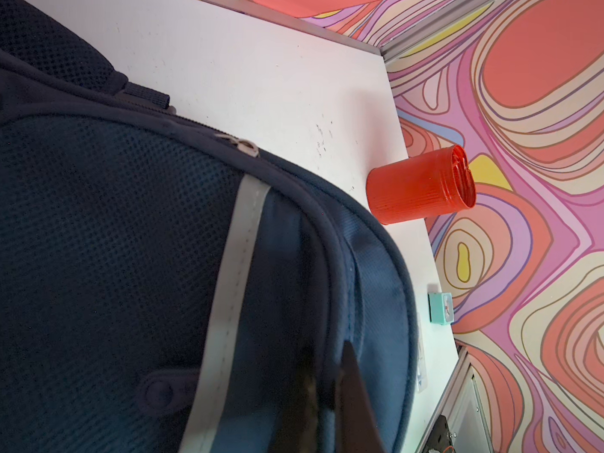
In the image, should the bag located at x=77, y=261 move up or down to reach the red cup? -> up
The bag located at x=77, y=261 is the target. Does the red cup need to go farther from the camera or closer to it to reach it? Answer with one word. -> closer
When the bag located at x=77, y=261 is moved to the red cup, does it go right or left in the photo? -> right
